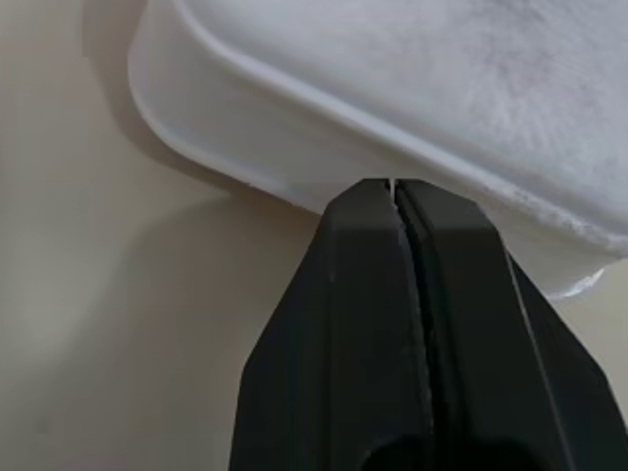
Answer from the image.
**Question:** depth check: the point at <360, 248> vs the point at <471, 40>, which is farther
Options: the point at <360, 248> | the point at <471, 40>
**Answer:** the point at <471, 40>

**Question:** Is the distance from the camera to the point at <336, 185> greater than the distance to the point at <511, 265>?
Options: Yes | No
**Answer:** Yes

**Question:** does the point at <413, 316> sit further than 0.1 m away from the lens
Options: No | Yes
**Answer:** No

